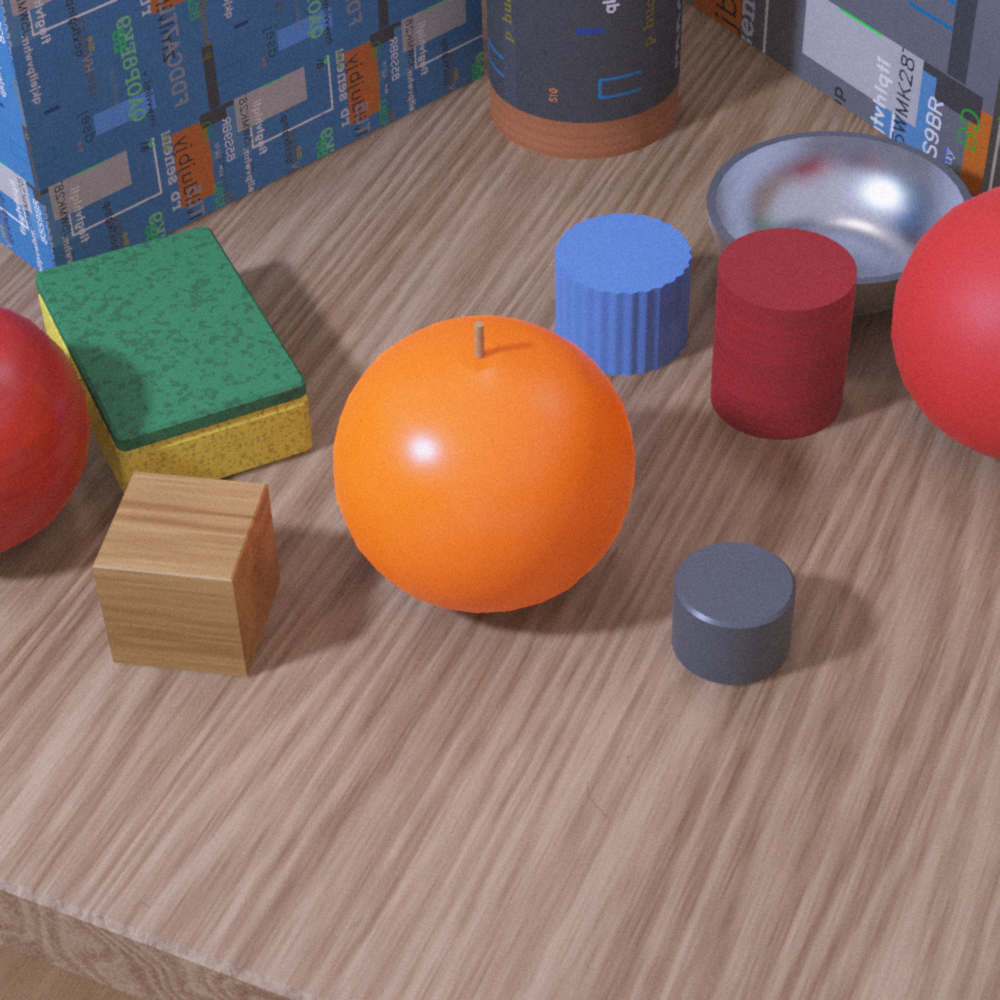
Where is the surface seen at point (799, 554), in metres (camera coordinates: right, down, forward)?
(0.084, 0.015, 0.580)

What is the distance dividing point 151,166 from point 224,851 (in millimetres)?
263

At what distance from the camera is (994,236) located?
56.5 cm

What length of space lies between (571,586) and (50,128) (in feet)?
0.730

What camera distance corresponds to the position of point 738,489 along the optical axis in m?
0.600

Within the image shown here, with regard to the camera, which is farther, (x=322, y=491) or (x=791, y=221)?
(x=791, y=221)

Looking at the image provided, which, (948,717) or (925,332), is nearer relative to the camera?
(948,717)

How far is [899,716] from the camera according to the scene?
535 millimetres

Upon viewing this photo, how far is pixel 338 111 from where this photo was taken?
2.378ft

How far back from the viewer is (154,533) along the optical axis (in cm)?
53.8

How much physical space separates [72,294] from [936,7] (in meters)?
0.296

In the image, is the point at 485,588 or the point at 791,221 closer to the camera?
the point at 485,588

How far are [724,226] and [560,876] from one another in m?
0.251

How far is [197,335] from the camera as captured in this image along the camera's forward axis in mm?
614

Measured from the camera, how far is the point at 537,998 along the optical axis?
0.475 m

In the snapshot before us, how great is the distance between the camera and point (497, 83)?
2.389ft

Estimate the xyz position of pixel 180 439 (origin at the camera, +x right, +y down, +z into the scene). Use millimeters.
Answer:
(-91, -17, 591)
